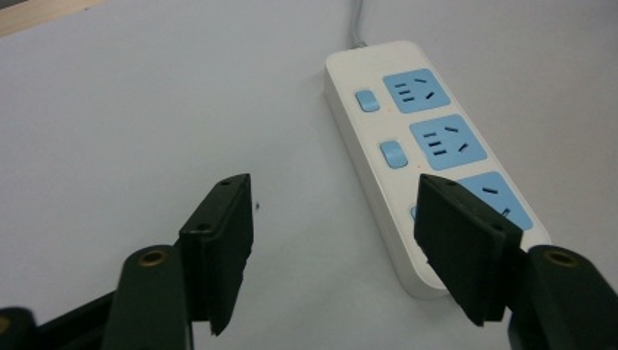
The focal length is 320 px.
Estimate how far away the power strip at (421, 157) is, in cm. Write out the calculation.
True size ≈ 7.5 cm
Opposite edges: (363, 186), (477, 130)
Size in the image = √((477 - 363)² + (186 - 130)²) = 127 px
Distance from the camera = focal length · true size / size in the image = 320 · 7.5 / 127 = 18.9 cm
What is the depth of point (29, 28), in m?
0.284
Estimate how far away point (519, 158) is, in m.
0.212
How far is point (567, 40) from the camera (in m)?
0.278
